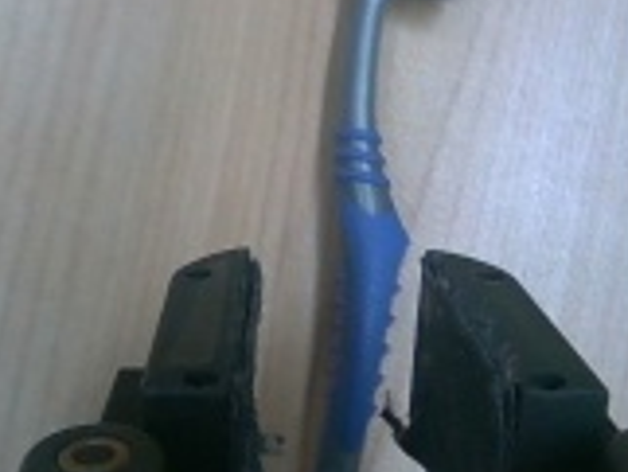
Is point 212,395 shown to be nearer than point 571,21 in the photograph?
Yes

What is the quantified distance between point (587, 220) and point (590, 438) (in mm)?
77

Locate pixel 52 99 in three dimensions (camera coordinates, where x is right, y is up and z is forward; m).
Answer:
(-0.045, 0.023, 0.144)

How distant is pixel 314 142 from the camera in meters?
0.146

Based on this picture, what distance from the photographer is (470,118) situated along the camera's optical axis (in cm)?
15.0

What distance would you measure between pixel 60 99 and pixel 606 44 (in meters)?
0.096

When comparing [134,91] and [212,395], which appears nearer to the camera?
[212,395]

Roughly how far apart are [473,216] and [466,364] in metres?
0.062

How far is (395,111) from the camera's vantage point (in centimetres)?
14.9

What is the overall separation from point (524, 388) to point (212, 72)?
0.294ft

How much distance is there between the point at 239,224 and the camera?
0.142 meters

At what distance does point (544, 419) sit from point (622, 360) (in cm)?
7.4

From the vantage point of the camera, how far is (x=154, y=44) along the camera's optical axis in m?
0.147

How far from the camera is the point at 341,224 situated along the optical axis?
0.142 m

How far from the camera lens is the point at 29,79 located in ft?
0.472

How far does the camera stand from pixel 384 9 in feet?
0.486

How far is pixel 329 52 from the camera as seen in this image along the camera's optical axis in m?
0.150

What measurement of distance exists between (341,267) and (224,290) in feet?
0.162

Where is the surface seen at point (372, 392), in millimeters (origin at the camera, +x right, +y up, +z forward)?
(9, -25, 137)

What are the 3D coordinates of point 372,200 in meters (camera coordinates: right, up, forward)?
(0.009, 0.006, 0.142)

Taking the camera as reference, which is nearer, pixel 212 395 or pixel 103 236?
pixel 212 395
